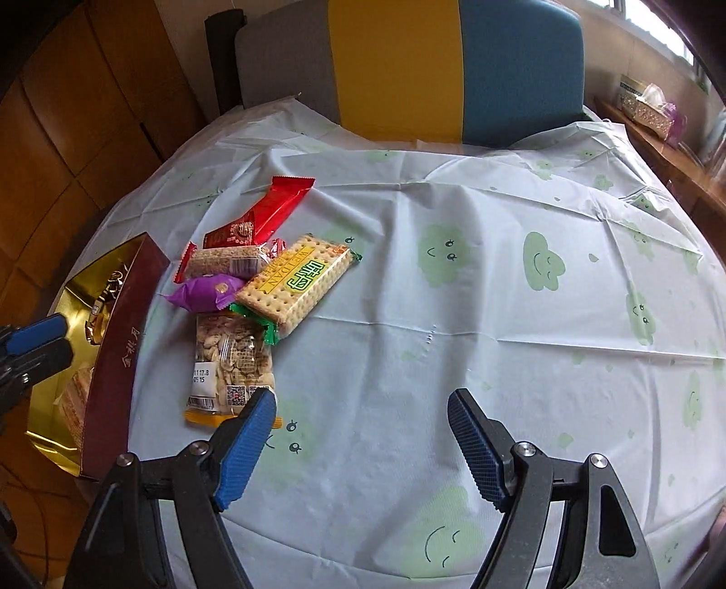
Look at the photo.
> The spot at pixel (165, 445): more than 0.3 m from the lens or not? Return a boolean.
False
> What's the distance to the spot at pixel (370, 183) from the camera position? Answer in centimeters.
About 28.4 cm.
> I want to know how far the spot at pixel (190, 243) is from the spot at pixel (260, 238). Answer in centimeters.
About 7.9 cm.
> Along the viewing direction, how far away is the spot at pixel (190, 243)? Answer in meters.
About 0.243 m.
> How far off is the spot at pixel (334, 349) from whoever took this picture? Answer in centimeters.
About 19.8 cm.
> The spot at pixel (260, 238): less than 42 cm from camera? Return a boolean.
True
